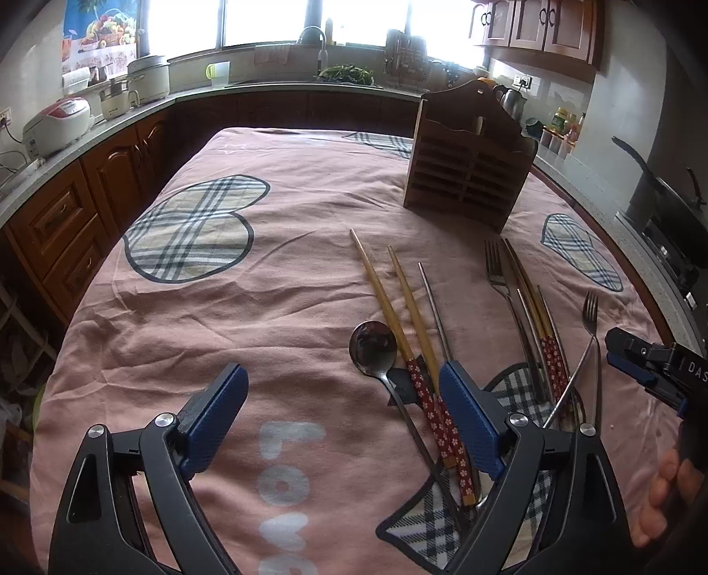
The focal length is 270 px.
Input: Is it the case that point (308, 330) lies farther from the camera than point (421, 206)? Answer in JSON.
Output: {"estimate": false}
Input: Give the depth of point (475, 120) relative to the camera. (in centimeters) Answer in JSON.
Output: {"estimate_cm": 24.9}
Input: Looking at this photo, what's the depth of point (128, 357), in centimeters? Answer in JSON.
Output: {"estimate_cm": 15.0}
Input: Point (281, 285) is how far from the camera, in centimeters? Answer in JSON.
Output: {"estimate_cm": 21.1}
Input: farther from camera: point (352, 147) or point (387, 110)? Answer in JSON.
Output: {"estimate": "point (387, 110)"}
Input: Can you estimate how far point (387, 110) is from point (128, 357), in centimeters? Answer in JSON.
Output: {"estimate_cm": 138.8}
